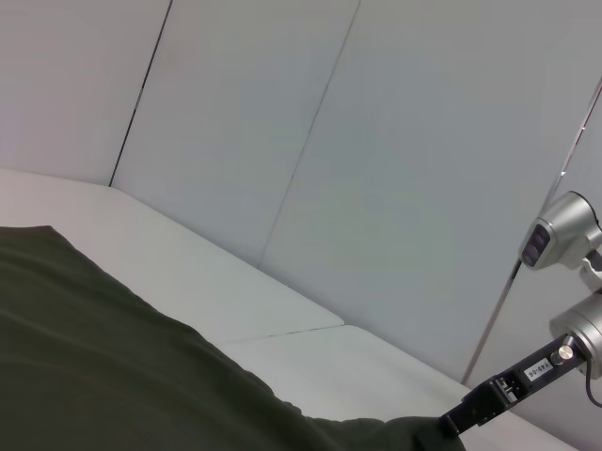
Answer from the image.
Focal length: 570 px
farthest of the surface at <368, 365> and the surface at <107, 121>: the surface at <107, 121>
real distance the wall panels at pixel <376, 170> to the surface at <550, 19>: 30.3 cm
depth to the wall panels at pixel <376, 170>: 87.1 cm
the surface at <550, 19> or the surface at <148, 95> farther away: the surface at <148, 95>
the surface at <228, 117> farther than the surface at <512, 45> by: 22.2 cm
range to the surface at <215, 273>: 82.7 cm
